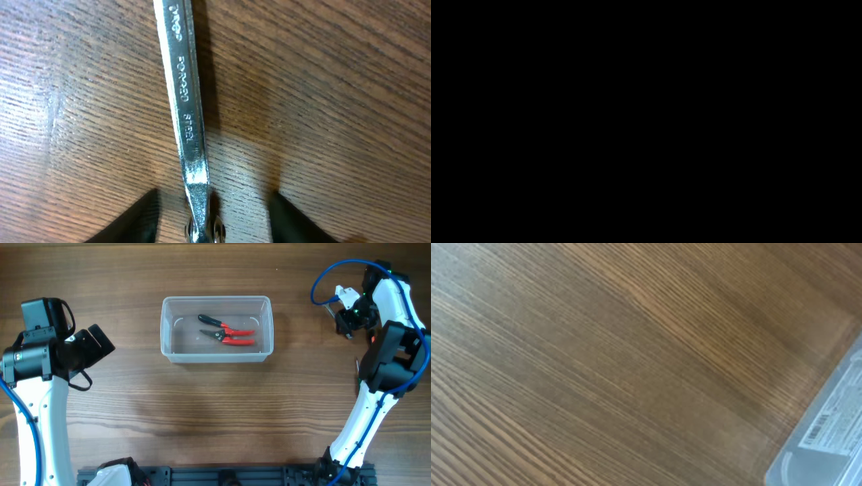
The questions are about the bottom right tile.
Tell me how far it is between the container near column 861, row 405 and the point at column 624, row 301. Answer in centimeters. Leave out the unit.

17.3

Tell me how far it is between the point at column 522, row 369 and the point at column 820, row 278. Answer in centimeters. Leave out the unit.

24.3

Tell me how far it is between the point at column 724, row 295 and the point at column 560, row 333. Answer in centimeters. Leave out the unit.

12.9

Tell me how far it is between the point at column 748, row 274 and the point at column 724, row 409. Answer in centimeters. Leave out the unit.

10.5

